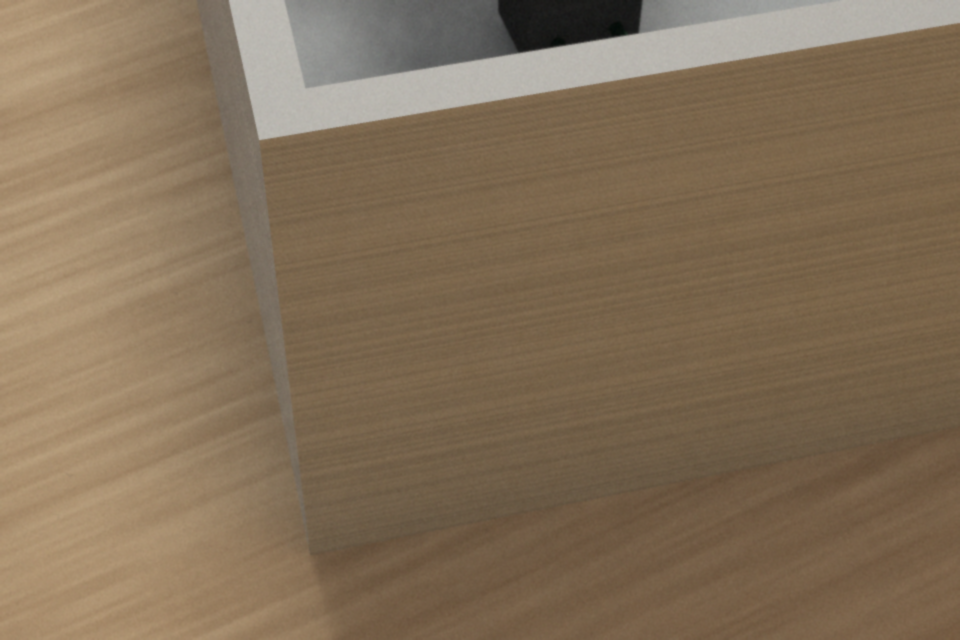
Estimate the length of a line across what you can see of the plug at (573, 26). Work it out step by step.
True span: about 4.1 cm
Edges: (505, 26), (639, 26)
Apparent span = 639 - 505 = 134 px
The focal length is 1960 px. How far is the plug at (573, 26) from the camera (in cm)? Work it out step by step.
Depth = focal length * true span / apparent span = 1960 * 4.1 / 134 = 60.0 cm
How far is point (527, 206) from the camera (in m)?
0.409
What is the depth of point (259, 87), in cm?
38.0
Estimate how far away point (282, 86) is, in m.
0.380
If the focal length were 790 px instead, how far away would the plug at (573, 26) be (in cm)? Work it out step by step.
Depth = focal length * true span / apparent span = 790 * 4.1 / 134 = 24.2 cm
